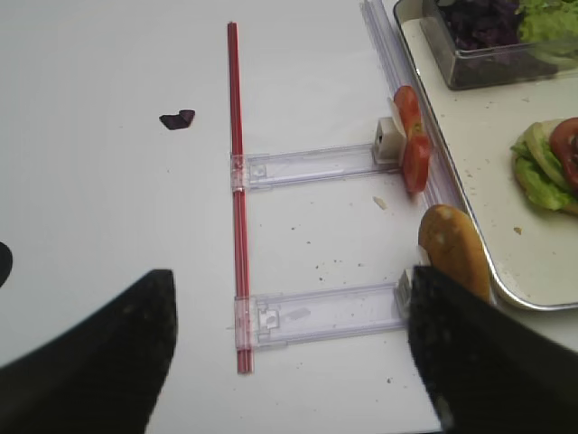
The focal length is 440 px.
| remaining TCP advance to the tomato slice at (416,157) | 0.229 m |
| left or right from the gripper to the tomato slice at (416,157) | right |
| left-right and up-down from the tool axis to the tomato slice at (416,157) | 0.100 m to the right; 0.028 m down |
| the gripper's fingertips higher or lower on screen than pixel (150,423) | higher |
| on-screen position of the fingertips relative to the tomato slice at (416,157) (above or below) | below |
